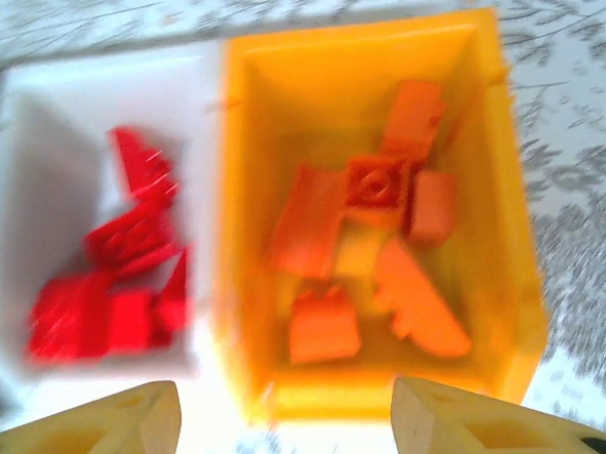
> After a 0.095 m push forward along its pointing axis, is the end effector still shy of the orange bin seen at (350, 72)? Answer yes or no.
Yes.
> Relative to the gripper, how far over to the left or right is the orange bin seen at (350, 72)? I need it in metres. Answer in a sentence.
To line the gripper up with the orange bin seen at (350, 72), it needs to move 0.033 m to the right.
> vertical gripper-frame offset to the orange bin seen at (350, 72)? I need it in metres. Answer in a sentence.
In the eye-in-hand camera, the up/down gap between the gripper's aim and the orange bin seen at (350, 72) is 0.066 m up.
